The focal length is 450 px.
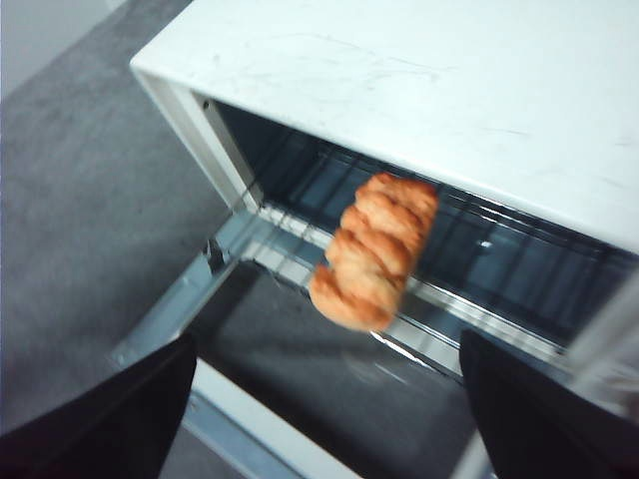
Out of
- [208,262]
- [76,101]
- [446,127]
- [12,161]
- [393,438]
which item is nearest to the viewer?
[446,127]

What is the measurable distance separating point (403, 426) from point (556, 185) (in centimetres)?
22.4

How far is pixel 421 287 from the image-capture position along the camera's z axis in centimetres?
33.1

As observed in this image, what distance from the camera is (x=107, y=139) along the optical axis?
1.820 feet

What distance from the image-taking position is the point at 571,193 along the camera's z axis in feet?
0.551

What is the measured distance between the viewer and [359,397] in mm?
344

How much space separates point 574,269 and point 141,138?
1.575ft

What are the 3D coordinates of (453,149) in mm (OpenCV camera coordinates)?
(53, -37, 189)

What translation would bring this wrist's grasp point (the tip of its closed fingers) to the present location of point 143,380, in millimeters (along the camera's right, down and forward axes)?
(-39, 0, -29)

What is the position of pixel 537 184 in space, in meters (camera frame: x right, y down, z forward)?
(0.080, -0.021, 0.173)

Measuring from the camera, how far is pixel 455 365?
0.327m

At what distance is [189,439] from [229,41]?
29.2cm

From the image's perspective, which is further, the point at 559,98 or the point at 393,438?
the point at 393,438

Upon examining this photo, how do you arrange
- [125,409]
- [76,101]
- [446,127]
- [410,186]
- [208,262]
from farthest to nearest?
1. [76,101]
2. [208,262]
3. [410,186]
4. [446,127]
5. [125,409]

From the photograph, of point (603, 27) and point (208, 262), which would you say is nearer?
point (603, 27)

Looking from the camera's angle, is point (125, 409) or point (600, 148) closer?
point (125, 409)

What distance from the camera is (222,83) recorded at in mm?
241

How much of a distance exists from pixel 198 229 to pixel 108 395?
383 mm

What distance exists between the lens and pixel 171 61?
25.9 cm

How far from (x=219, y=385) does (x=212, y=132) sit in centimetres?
18.3

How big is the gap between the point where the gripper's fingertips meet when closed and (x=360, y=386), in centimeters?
24.2

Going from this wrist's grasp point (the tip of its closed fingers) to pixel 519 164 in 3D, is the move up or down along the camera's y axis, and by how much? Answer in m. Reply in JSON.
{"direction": "up", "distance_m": 0.059}

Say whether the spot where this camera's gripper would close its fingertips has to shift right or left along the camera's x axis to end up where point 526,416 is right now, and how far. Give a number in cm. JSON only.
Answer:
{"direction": "right", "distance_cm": 3.8}

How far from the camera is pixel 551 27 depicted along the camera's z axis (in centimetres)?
21.2

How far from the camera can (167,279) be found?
17.09 inches

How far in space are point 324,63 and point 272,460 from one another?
25.0cm

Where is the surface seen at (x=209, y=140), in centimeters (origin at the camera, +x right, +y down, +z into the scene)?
(-8.4, -7.0, 32.2)
